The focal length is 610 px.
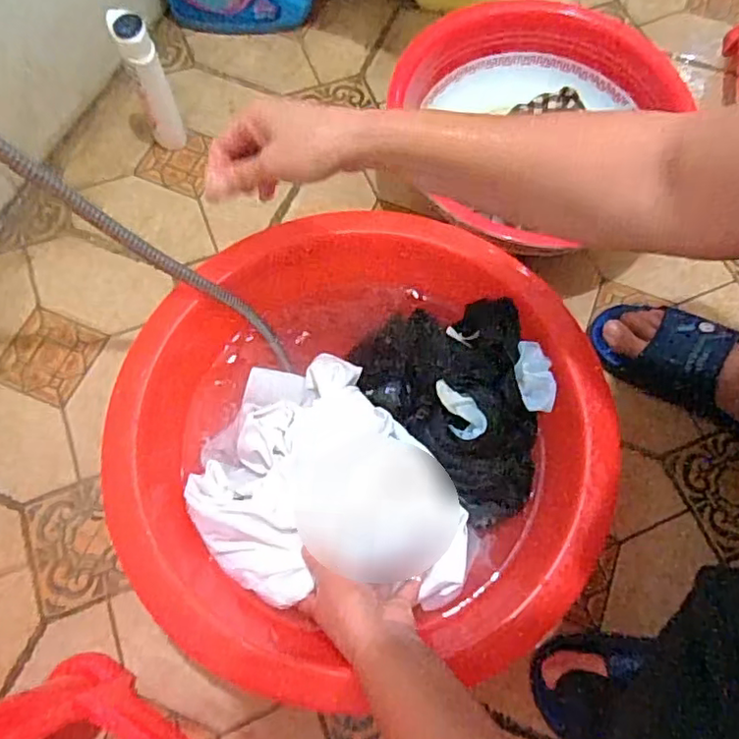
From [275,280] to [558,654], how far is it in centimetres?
45.2

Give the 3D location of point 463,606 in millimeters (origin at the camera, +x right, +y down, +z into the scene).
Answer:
(84, 210, 547)

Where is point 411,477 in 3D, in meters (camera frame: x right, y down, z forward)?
(0.040, 0.101, 0.578)

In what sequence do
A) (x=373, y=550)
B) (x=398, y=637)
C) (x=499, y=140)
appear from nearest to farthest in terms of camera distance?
(x=499, y=140) → (x=398, y=637) → (x=373, y=550)

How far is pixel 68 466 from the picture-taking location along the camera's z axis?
65.4 centimetres

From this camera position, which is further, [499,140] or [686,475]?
[686,475]

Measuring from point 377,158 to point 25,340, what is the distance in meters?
0.497

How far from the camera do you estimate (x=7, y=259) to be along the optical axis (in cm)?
74.1

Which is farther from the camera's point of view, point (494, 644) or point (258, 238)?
point (258, 238)

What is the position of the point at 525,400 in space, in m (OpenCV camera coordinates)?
(0.144, 0.028, 0.559)

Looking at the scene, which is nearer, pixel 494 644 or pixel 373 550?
pixel 494 644

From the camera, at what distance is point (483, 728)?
391 millimetres

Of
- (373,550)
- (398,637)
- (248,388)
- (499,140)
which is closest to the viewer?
(499,140)

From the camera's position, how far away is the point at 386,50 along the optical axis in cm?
86.9

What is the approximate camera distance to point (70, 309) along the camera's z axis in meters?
0.717

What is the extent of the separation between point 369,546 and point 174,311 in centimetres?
28.3

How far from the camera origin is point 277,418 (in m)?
0.607

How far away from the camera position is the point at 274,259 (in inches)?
24.13

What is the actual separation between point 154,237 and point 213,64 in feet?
0.876

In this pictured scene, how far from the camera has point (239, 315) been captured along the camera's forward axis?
609mm

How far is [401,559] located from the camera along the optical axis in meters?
0.555

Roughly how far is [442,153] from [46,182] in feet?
0.941

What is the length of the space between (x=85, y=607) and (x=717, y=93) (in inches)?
40.65
